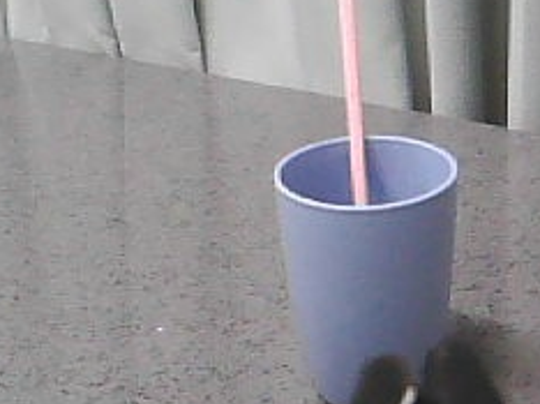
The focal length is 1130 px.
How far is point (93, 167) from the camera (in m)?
0.760
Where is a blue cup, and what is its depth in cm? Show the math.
Location: (365, 266)
Edges: (290, 278), (451, 260)
Apparent span = sqrt((451 - 290)**2 + (278 - 260)**2) = 162 px
Actual span ~ 6.7 cm
Distance from the camera = focal length * actual span / apparent span = 1130 * 6.7 / 162 = 46.7 cm
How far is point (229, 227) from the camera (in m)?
0.670
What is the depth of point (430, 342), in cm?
48.4
